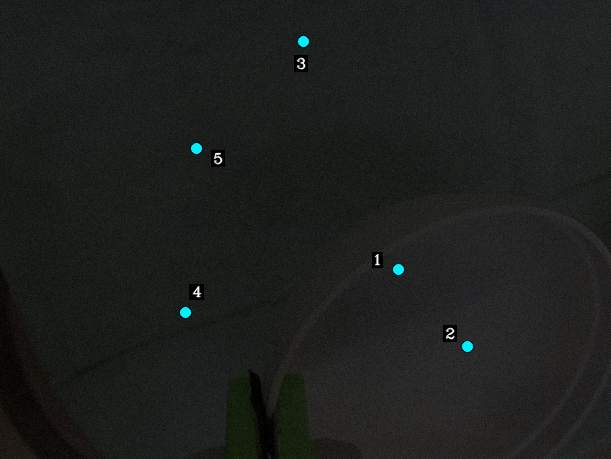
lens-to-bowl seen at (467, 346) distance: 7.0 in
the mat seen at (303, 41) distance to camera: 7.8 in
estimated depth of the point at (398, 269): 6.4 in
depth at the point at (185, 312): 8.6 in
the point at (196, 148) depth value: 7.9 in
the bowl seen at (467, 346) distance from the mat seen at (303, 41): 4.5 in
